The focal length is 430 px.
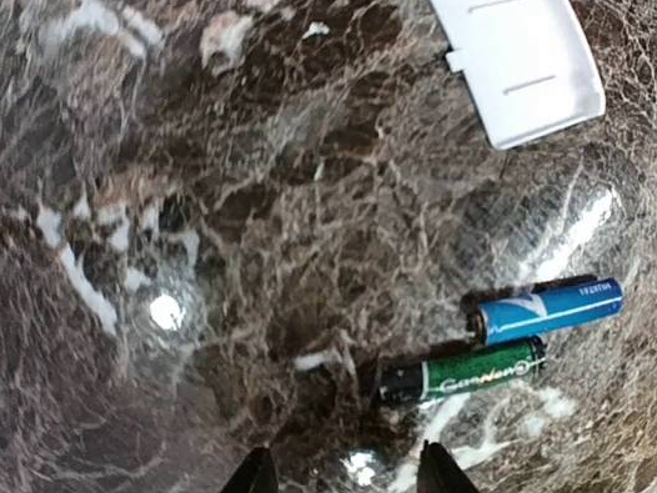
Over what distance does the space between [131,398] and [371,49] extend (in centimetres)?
11.0

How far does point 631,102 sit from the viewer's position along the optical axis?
0.100 metres

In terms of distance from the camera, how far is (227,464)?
0.107m

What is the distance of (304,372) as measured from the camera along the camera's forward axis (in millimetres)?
104

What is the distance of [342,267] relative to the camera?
10.2cm

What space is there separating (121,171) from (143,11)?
0.043m

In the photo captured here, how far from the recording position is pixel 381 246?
102 millimetres

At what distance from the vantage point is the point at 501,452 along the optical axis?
0.109m

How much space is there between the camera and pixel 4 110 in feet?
0.308

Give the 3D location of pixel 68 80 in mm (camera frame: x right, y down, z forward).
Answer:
(-70, -44, 94)

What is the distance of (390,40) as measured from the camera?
0.096 meters

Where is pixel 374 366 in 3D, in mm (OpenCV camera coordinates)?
(11, 30, 105)

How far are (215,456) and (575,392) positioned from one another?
10.6 cm

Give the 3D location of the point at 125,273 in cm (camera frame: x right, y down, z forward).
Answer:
(-5.1, 0.7, 10.0)

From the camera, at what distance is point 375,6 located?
9.5 cm

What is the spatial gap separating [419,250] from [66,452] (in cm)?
12.1

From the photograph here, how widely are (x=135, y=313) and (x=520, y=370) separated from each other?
0.321ft

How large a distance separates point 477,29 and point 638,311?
0.313 ft
